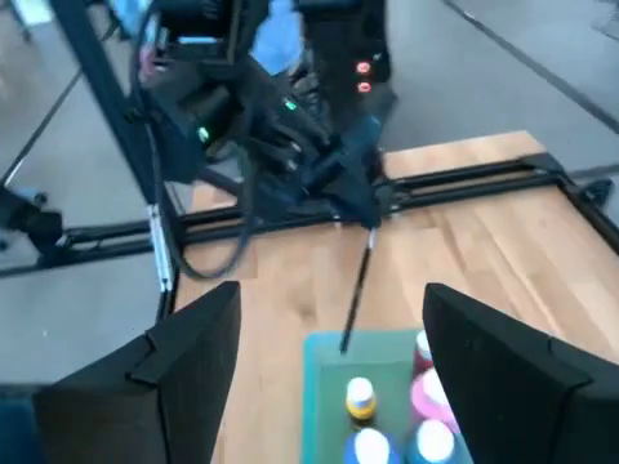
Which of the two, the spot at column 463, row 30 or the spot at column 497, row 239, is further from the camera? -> The spot at column 463, row 30.
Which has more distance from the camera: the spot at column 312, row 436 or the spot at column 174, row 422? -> The spot at column 312, row 436.
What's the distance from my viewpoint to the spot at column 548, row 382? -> 6.3 centimeters.
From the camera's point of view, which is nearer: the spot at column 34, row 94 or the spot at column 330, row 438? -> The spot at column 330, row 438.
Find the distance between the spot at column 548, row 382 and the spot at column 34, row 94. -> 449.2 centimeters.
